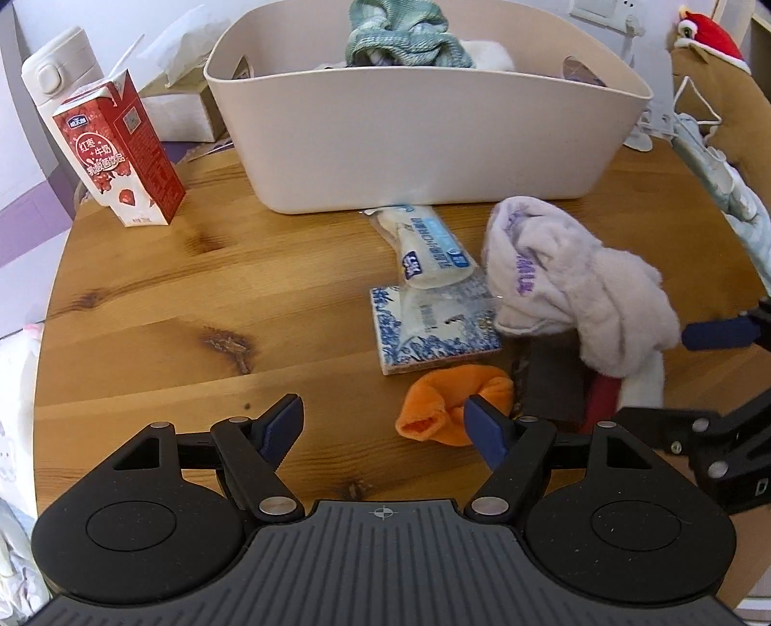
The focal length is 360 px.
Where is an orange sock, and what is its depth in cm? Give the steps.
Location: (450, 409)
Edge pixels: (449, 446), (460, 365)
Size in pixels = sqrt((460 - 449)^2 + (446 - 365)^2) = 82 px
Physical size ≈ 4.3 cm
Depth = focal length * physical size / size in pixels = 360 * 4.3 / 82 = 18.9 cm
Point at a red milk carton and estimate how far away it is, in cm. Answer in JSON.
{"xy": [120, 154], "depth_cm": 17.3}
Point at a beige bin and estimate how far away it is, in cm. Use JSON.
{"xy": [423, 139], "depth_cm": 18.7}
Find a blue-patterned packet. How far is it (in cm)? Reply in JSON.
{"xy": [433, 327], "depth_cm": 18.4}
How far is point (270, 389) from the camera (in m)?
0.190
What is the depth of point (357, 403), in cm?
18.9
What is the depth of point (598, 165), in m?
0.221
